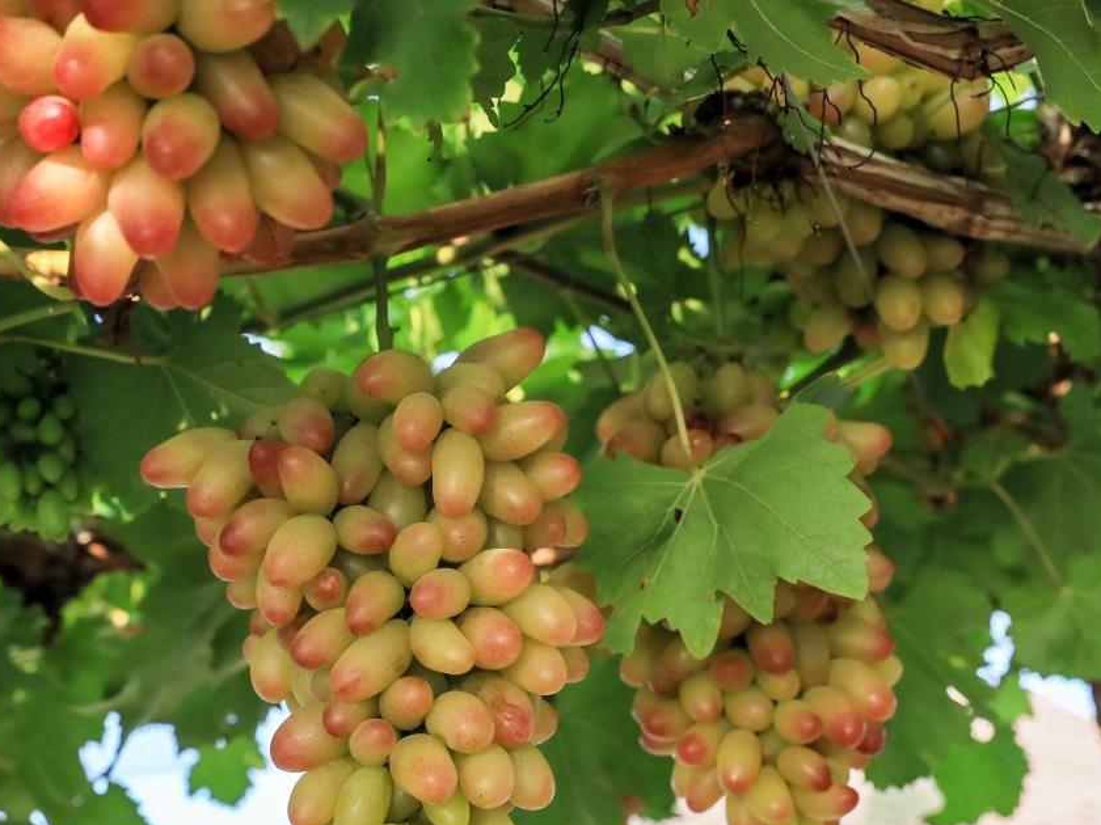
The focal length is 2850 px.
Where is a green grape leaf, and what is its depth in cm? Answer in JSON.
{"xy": [725, 529], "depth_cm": 115.0}
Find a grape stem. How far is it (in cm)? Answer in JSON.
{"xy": [638, 311], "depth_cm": 111.3}
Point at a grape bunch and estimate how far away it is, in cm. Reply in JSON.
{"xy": [403, 622], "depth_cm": 101.2}
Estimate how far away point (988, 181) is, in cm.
132.9
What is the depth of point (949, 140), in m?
1.330
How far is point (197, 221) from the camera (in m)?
0.878
